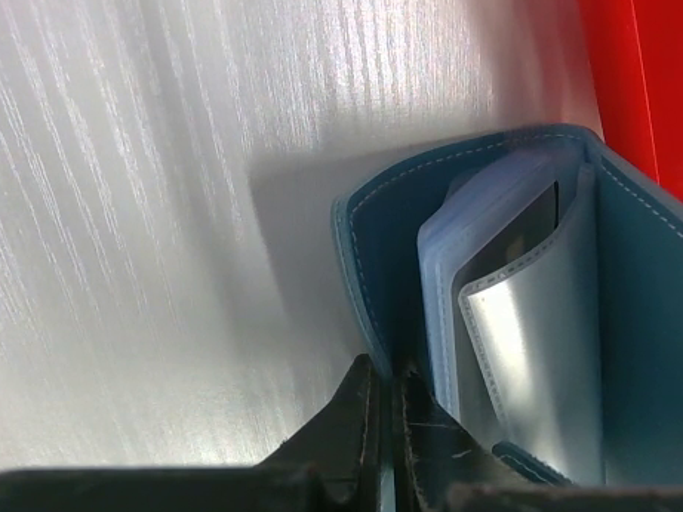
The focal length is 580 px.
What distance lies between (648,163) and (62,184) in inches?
4.56

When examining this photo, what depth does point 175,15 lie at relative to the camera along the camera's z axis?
10.8 cm

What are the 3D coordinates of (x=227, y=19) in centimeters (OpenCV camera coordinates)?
(-2.1, -4.3, 11.1)

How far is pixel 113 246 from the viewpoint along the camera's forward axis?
0.118 m

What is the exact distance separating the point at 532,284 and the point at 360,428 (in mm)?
40

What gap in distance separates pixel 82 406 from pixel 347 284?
0.217 feet

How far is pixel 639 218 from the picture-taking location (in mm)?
104

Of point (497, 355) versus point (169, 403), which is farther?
point (169, 403)

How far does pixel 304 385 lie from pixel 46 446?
0.059 meters

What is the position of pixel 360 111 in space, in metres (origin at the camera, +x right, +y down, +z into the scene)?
(0.004, -0.031, 0.126)

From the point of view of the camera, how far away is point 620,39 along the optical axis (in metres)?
0.109

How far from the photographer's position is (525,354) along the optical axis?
105 millimetres

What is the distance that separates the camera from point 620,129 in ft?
0.392

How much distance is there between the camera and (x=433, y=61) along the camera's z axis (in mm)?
127

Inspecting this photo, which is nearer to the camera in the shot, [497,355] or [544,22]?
[497,355]

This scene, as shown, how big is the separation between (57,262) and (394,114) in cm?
7.5

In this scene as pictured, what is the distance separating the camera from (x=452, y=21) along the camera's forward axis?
4.93 inches

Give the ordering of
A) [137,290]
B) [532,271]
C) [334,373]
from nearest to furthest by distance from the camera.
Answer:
1. [532,271]
2. [137,290]
3. [334,373]

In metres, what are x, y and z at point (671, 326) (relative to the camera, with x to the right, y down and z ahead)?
(0.060, 0.013, 0.099)

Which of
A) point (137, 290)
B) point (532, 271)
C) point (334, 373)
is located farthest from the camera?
point (334, 373)

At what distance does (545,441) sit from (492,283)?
0.127 ft

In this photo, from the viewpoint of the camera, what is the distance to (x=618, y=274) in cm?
11.3

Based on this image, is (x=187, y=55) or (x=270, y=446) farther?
(x=270, y=446)
